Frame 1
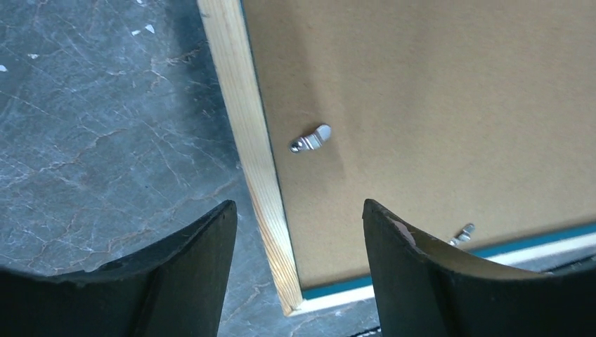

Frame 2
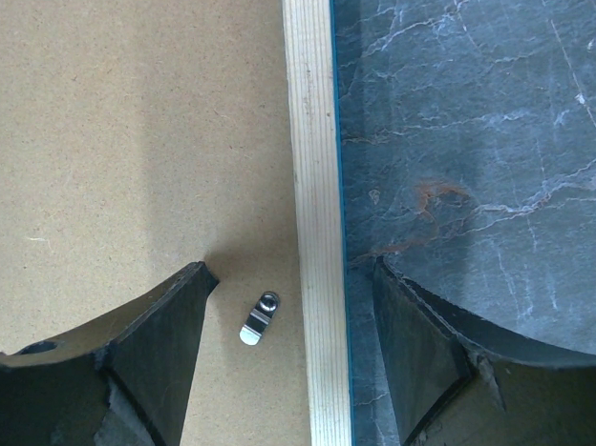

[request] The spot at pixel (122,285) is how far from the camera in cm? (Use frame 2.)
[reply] 15.9
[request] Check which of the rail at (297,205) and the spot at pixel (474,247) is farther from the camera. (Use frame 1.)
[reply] spot at pixel (474,247)
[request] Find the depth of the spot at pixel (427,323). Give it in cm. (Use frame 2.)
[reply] 8.9
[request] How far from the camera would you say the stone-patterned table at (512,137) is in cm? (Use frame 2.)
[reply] 13.9
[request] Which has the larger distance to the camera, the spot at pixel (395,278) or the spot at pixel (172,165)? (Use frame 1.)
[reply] spot at pixel (172,165)
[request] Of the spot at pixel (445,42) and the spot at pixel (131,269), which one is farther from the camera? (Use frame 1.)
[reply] spot at pixel (445,42)
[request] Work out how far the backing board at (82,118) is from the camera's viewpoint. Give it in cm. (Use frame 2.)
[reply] 15.0
